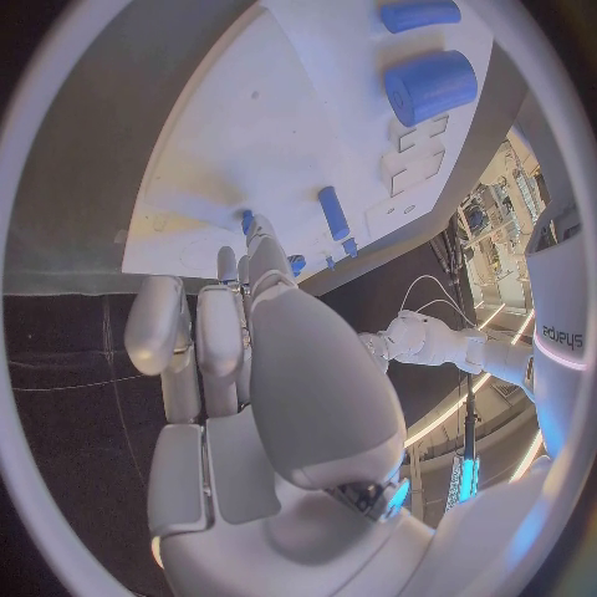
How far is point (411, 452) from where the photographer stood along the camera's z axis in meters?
1.69

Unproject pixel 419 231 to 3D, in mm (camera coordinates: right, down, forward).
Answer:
(382, -162, 408)

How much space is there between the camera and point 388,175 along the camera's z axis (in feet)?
0.45

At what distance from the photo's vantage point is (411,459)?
5.358ft

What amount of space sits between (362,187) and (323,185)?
0.173 feet

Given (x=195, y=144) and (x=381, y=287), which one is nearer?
(x=195, y=144)

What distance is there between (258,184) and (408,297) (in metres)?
0.75

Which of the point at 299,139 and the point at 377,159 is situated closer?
the point at 299,139

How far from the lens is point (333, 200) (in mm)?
136

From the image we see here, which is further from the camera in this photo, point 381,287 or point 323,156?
point 381,287

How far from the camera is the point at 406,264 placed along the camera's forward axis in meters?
0.65

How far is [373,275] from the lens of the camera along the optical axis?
0.71 metres

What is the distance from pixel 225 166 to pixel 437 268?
85.7 cm

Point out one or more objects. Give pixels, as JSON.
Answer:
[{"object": "blue peg", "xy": [246, 220]}]

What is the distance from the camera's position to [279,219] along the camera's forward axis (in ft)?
0.59

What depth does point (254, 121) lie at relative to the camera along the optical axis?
79 mm

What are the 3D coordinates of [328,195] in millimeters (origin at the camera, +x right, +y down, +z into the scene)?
(31, -73, 137)

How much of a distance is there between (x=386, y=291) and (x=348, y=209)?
0.60m
